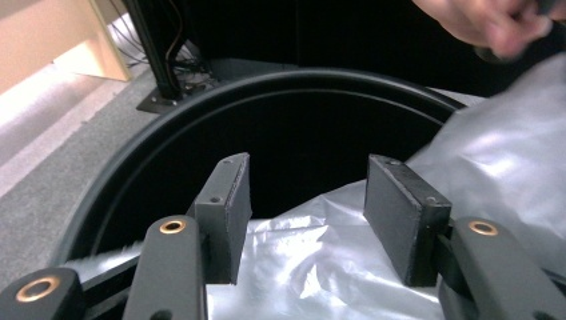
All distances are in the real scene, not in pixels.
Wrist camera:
Input: What distance is there between the point at (198, 76) and the point at (222, 26)?
Output: 0.42 m.
Input: which is nearer, the point at (222, 26) or the point at (182, 84)
Output: The point at (222, 26).
Input: The point at (200, 98) or the point at (198, 76): which one is farther away from the camera?
Output: The point at (198, 76).
Input: Which of the point at (31, 86) and the point at (98, 138) is at the front, depth-wise?
Output: The point at (98, 138).
Input: Distance between the point at (98, 138) and the point at (200, 98) please
Output: 1.60 m.
Input: Please tell me the depth of the point at (92, 24) as seen from the camera.
Output: 1.60 m.
